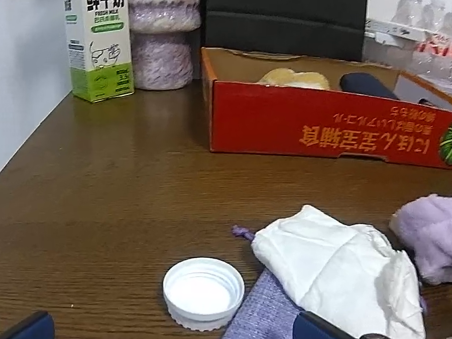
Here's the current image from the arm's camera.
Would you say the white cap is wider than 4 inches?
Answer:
No
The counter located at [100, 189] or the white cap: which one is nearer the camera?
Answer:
The white cap
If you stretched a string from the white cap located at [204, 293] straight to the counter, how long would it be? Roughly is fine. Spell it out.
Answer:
Six inches
